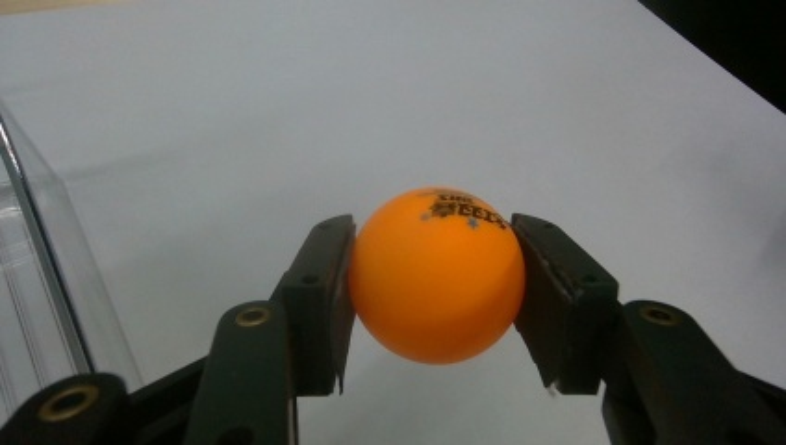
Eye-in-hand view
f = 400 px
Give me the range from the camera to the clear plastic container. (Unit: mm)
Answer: Roughly 162 mm
